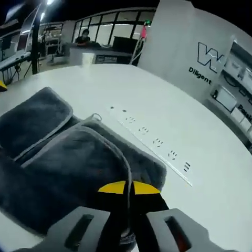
For the towel at pixel x=51, y=157 versus the surface at x=131, y=85, closer to the camera is the towel at pixel x=51, y=157.
Going straight from the towel at pixel x=51, y=157 to the surface at x=61, y=179 covers 41 mm.
From the lens, the surface at x=61, y=179 is about 114 mm away.
Given the surface at x=174, y=183 and the surface at x=51, y=172, the farther one from the lens is the surface at x=174, y=183.
The range from the camera to the surface at x=151, y=151 is 213 mm.
Out of the surface at x=74, y=106 and the surface at x=58, y=54, the one further from the camera is the surface at x=58, y=54.
Between the surface at x=74, y=106 and the surface at x=58, y=54, the distance is 4455 mm.
Taking depth into account, the surface at x=151, y=151 and the surface at x=174, y=183 are 80 mm apart.
